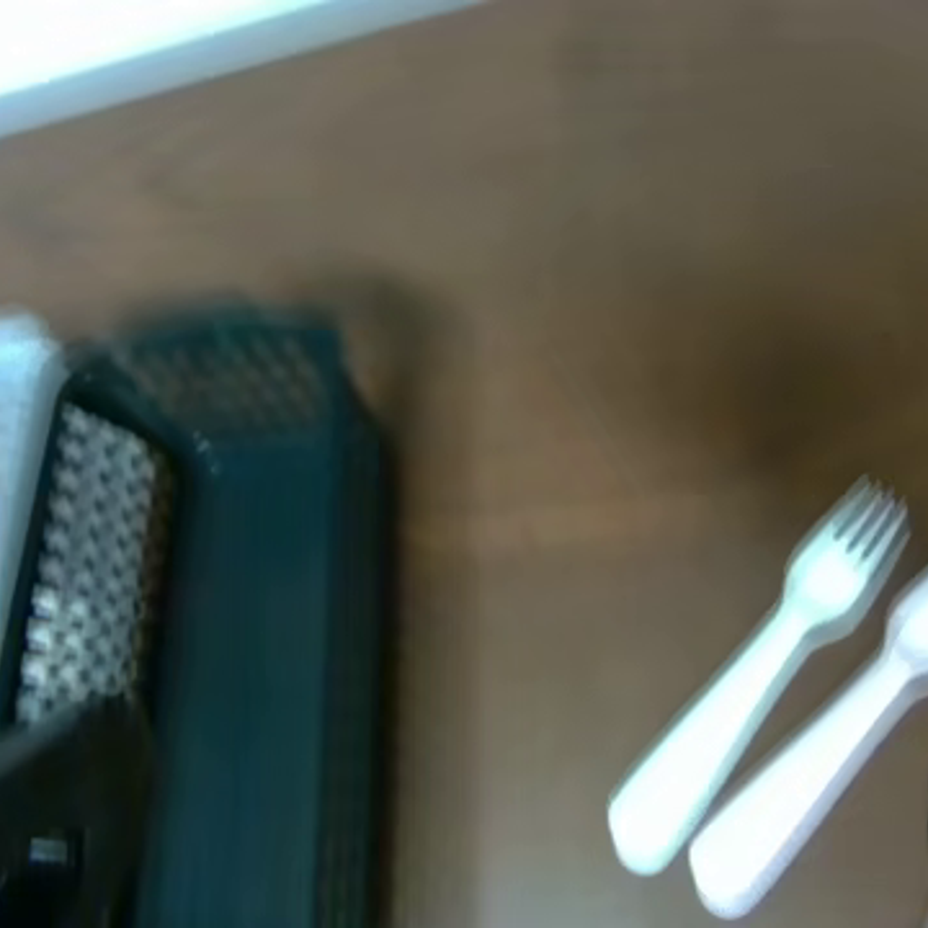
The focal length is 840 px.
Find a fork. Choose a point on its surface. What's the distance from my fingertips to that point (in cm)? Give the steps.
Where the fingertips would meet: at (534, 768), depth ≈ 9.5 cm
Fork: at (844, 555), depth ≈ 32.0 cm
Forward = object depth - fingertip depth = 32.0 - 9.5 = 22.5 cm
Right of the fingertips ≈ 11.8 cm
Down from the fingertips ≈ 0.2 cm
Distance = √(forward² + right² + down²) = √(22.5² + 11.8² + 0.2²) = 25.4 cm
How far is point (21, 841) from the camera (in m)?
0.073
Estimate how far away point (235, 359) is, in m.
0.331
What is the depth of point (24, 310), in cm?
45.6
